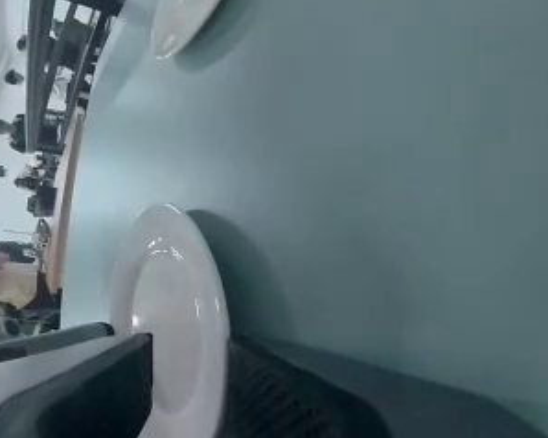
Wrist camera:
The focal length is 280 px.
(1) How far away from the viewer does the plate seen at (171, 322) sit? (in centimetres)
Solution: about 14.1 cm
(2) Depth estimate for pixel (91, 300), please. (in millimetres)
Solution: about 303 mm
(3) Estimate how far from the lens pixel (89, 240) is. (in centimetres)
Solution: about 35.4 cm
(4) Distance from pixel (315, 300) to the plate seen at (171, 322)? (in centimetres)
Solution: about 8.9 cm
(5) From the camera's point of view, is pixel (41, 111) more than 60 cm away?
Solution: yep
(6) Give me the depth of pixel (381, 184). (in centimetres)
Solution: about 8.3 cm
